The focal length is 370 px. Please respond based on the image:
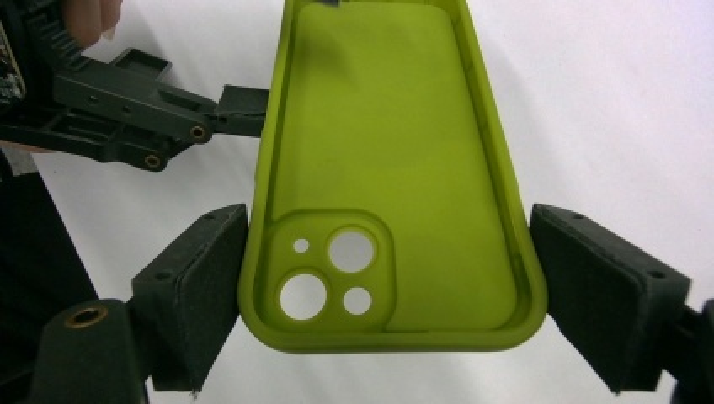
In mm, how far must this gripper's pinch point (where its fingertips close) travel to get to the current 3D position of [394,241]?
25

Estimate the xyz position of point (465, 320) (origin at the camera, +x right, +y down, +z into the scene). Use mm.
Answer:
(25, 27, 82)

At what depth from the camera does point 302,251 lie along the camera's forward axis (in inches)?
3.53

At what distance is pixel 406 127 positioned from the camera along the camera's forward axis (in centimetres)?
10.5

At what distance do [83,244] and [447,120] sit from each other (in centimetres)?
21.3

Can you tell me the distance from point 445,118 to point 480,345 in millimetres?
63

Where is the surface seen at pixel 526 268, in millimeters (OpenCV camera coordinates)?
(39, 16, 84)

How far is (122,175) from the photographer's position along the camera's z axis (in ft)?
0.700

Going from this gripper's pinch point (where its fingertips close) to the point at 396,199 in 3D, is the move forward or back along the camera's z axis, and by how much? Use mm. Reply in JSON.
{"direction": "back", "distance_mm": 20}

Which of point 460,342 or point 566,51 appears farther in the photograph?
point 566,51

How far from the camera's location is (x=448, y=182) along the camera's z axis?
9.6 cm

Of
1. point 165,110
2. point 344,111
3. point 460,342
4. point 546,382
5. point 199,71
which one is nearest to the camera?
point 460,342

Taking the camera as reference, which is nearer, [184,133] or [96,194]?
[184,133]

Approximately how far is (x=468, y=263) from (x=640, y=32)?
9.60 inches

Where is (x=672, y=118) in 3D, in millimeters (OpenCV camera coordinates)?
(193, -51, 222)

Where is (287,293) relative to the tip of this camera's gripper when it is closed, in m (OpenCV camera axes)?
(-0.047, 0.045, 0.090)

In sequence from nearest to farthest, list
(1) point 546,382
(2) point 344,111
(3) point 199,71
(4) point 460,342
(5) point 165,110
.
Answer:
(4) point 460,342
(2) point 344,111
(5) point 165,110
(1) point 546,382
(3) point 199,71

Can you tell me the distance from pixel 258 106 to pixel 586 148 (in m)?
0.193

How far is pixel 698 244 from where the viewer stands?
209 millimetres

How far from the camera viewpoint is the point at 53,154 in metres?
0.214

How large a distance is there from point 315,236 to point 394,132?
0.038 m

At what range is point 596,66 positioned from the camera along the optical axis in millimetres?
227

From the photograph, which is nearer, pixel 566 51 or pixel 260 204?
pixel 260 204

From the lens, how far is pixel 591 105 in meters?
0.223

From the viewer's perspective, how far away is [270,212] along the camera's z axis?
88 mm

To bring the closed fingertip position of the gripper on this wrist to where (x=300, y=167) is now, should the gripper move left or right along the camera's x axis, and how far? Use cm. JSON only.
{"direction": "left", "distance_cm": 2.3}

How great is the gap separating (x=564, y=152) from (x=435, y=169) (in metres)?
0.160
